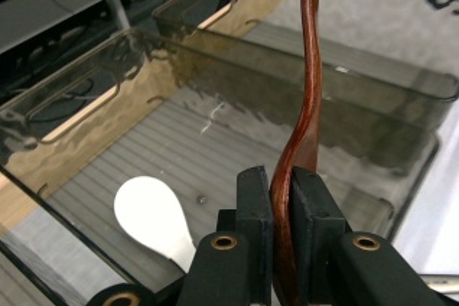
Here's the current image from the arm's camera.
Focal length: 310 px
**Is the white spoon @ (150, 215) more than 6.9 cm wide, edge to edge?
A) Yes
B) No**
B

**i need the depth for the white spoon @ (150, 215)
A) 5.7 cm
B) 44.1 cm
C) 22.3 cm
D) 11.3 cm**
C

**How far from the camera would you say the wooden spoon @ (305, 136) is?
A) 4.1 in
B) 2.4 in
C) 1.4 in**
A

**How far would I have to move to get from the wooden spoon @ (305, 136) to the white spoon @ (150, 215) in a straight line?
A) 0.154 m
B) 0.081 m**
A

